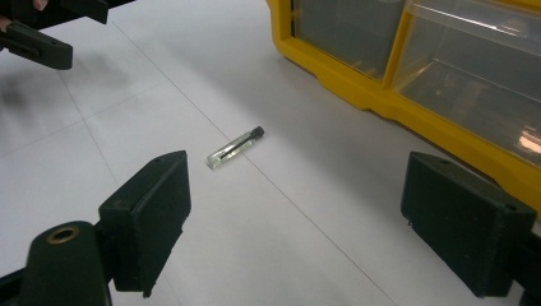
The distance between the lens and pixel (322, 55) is 10.5 inches.
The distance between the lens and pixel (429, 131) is 8.1 inches.
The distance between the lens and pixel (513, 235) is 2.5 inches.
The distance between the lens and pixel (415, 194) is 3.6 inches.
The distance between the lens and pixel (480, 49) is 6.3 inches.
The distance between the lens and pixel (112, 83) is 11.9 inches.
